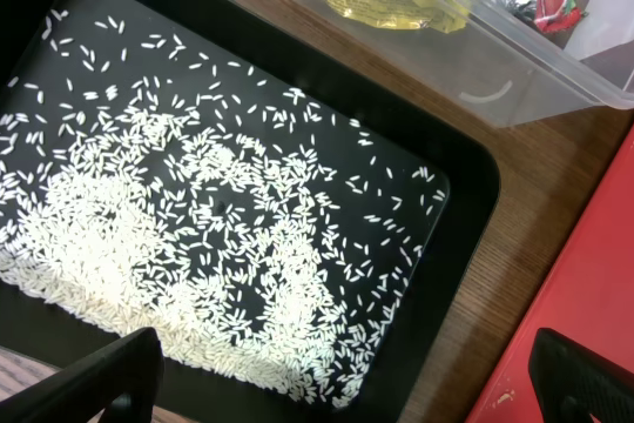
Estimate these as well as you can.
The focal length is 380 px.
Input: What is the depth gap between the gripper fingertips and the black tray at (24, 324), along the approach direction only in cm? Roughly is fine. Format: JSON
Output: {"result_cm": 7}
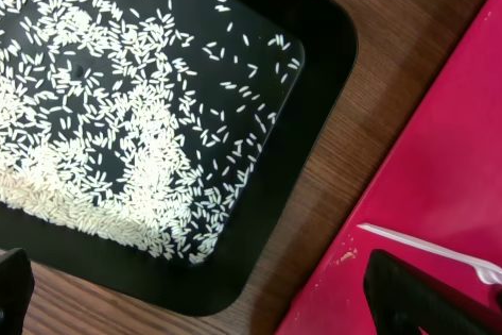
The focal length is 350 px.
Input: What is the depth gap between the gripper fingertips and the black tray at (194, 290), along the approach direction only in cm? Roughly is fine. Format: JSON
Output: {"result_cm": 8}
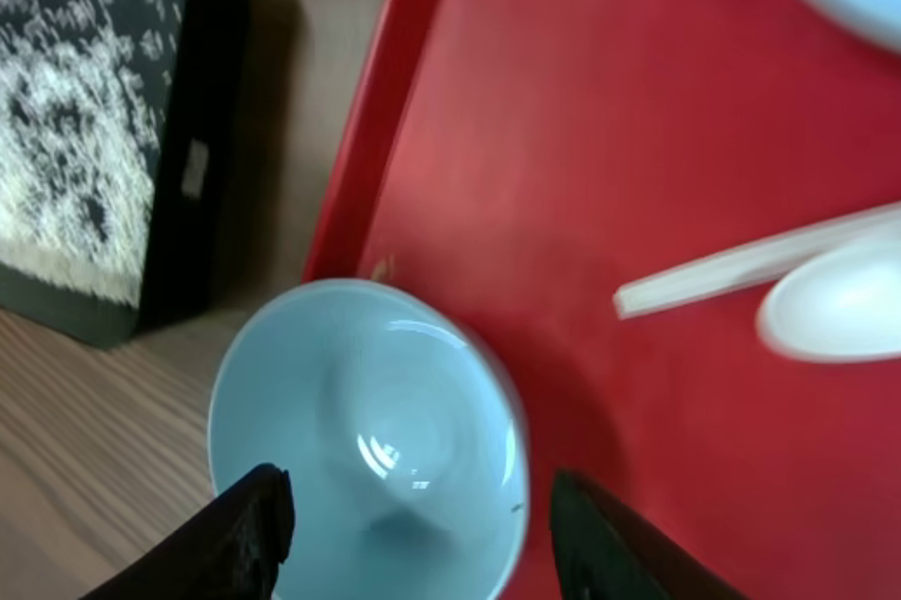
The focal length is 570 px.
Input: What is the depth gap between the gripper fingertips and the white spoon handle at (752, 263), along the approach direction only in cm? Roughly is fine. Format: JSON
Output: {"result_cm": 9}
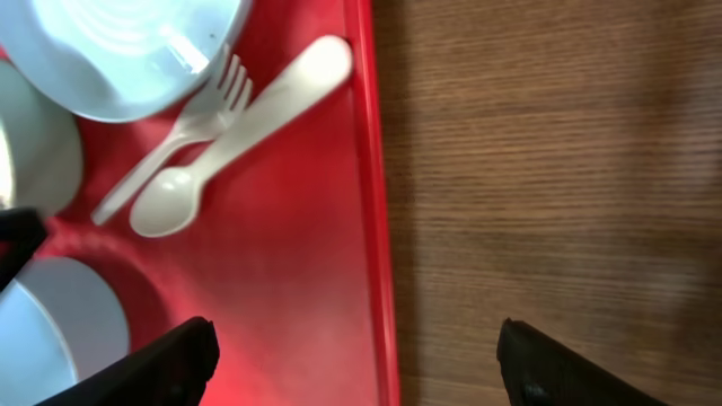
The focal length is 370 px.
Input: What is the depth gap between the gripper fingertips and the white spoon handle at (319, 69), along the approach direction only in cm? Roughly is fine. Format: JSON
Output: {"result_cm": 10}
